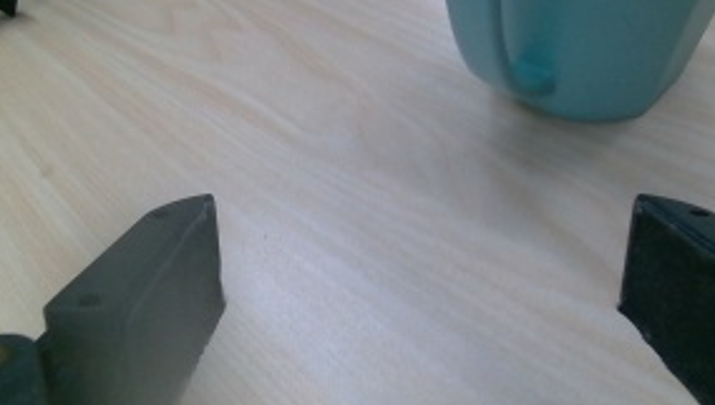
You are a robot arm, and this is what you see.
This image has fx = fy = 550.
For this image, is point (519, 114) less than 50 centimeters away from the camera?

Yes.

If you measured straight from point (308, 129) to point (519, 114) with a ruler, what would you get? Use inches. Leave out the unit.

3.2

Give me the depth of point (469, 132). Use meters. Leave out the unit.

0.204

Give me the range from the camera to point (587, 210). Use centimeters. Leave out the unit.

17.6

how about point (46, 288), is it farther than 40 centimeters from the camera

No.

